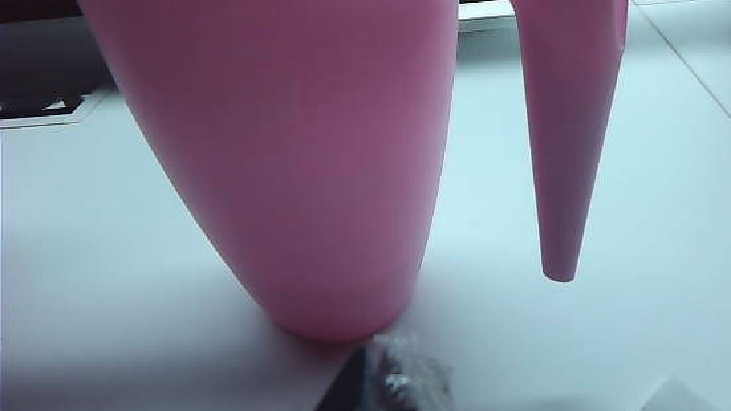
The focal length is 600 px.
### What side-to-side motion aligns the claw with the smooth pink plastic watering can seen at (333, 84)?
left by 24mm

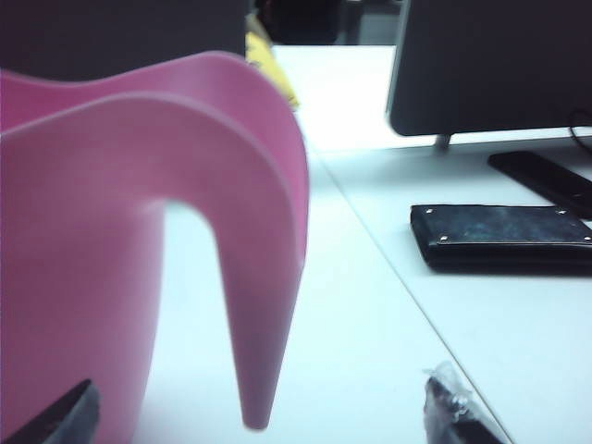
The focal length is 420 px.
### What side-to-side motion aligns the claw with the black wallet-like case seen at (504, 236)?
right by 194mm

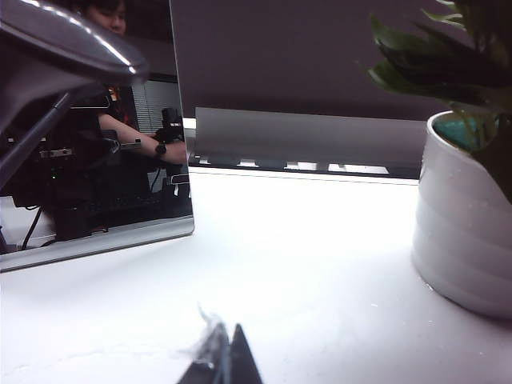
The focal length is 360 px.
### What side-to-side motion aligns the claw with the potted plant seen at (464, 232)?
right by 158mm

